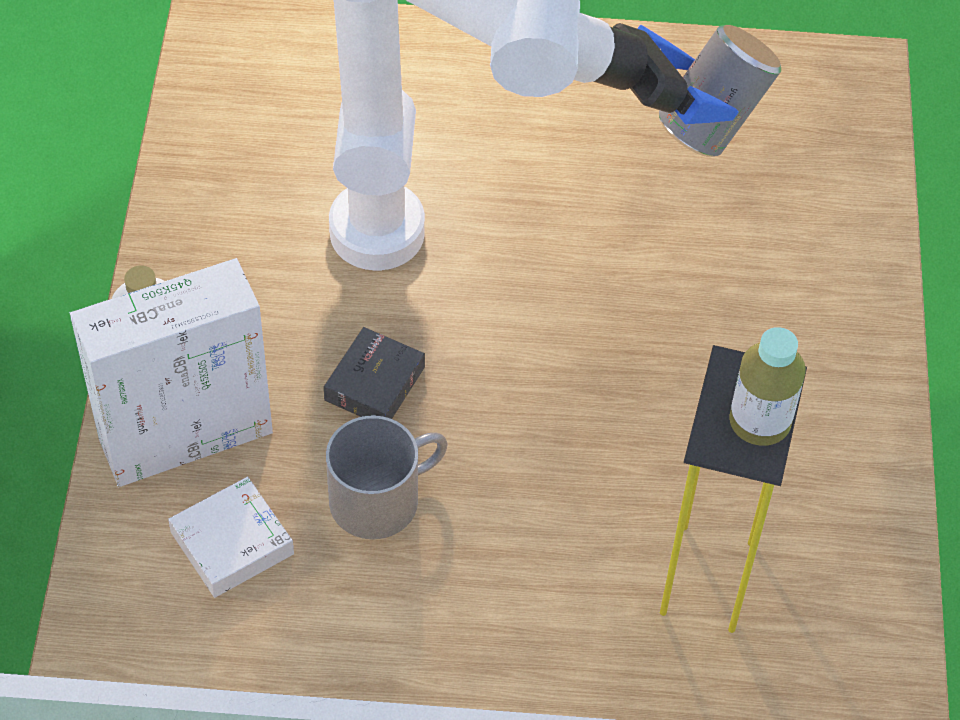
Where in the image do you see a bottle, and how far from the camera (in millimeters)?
(768, 388), 1697 millimeters

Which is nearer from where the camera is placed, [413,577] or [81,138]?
[413,577]

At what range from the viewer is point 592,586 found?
2.01 m

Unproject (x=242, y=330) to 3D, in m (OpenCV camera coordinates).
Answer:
(-0.219, -0.027, 1.943)

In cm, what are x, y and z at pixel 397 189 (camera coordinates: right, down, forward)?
(-8.3, -17.1, 211.7)

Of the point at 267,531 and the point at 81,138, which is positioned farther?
the point at 81,138

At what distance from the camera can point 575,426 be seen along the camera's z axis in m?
2.12

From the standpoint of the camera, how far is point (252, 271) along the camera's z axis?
2.22m

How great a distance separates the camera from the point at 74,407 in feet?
9.42

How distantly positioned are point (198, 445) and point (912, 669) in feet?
2.35

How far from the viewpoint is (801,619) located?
6.557 ft

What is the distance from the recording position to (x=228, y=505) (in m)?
2.02

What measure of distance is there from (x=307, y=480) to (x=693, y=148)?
1.630 ft

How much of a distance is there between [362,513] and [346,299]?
0.29 m

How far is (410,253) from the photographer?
7.274 ft

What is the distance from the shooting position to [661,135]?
233.7 centimetres

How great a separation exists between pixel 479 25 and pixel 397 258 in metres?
0.40

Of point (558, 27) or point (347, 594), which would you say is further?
point (347, 594)
